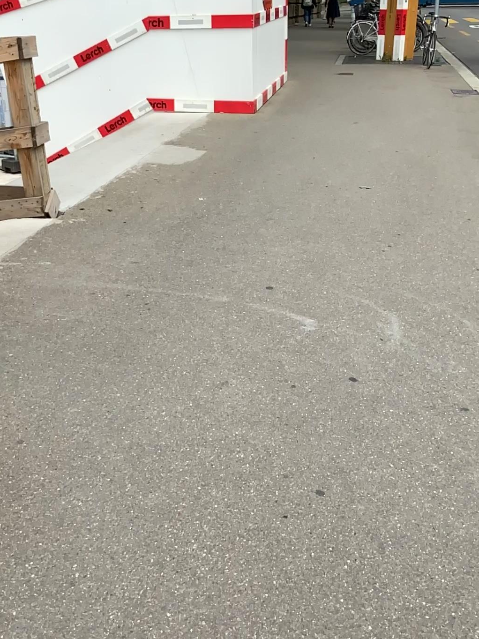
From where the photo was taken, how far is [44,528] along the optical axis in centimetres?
208

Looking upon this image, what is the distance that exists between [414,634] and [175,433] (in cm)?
106

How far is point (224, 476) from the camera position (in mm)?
2319

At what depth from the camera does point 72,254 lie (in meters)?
4.17

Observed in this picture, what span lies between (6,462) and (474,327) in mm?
2060

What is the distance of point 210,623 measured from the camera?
5.82 feet

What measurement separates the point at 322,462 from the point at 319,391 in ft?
1.45

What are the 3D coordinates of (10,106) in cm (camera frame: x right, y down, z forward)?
(-143, -133, 464)

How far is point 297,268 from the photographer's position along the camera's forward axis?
13.1 feet

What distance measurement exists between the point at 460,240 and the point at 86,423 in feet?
8.94

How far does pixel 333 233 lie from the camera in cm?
454

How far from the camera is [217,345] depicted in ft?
10.3

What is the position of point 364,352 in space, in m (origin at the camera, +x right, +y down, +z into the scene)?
(0.52, 0.14, 3.08)

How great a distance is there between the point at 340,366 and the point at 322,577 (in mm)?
1165

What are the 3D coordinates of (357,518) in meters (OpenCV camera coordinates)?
(0.34, 0.57, 2.14)

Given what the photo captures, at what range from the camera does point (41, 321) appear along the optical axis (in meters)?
3.34

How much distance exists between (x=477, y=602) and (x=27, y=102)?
400cm

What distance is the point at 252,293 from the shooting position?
3660mm
